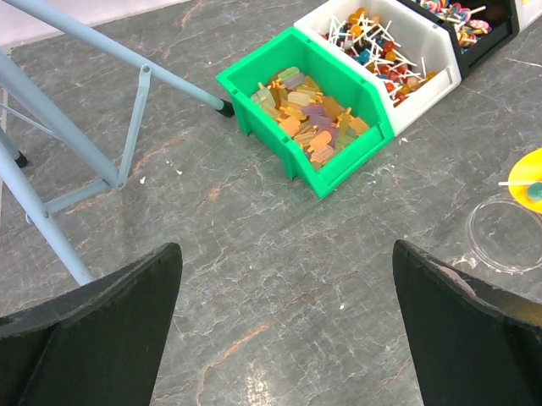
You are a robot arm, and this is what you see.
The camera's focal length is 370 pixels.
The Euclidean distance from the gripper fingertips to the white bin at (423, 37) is 0.405 metres.
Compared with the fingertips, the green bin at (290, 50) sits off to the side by 0.005 metres right.
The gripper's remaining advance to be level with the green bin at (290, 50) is 0.358 metres.
